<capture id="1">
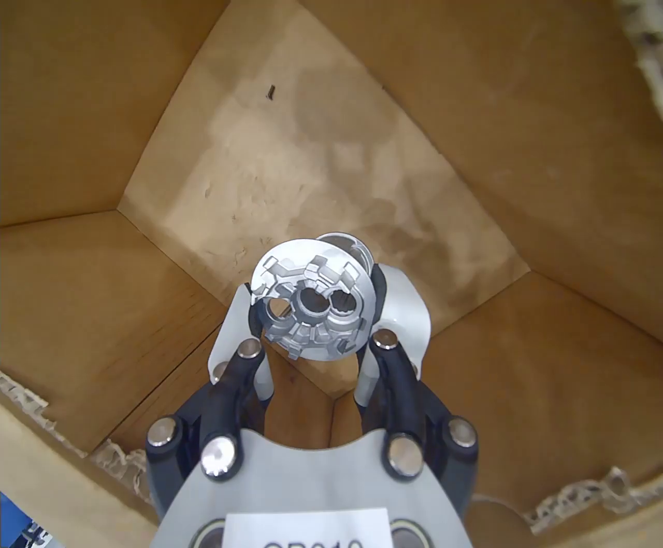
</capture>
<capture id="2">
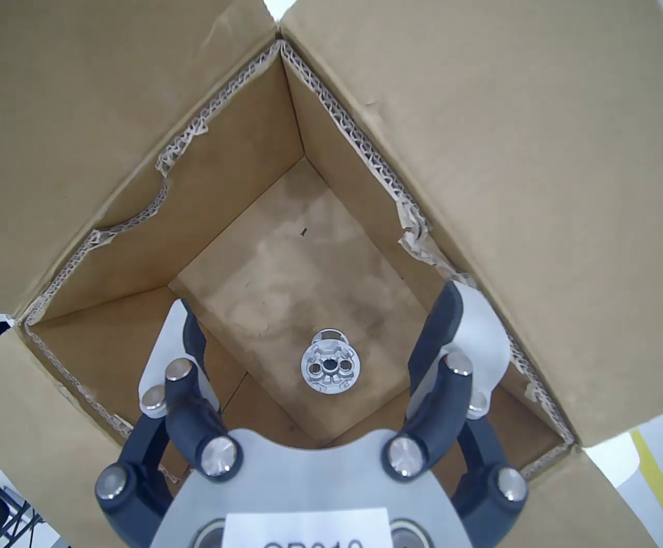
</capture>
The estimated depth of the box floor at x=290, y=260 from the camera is 285 mm.
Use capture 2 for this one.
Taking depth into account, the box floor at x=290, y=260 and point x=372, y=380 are 174 mm apart.
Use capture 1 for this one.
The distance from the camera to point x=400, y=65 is 128 mm.
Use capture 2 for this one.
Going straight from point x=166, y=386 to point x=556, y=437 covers 233 mm.
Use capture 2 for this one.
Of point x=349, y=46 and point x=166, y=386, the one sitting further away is point x=349, y=46.
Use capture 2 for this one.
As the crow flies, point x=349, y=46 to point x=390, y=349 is 282 mm.
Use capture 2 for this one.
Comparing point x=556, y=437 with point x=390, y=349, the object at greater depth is point x=390, y=349.
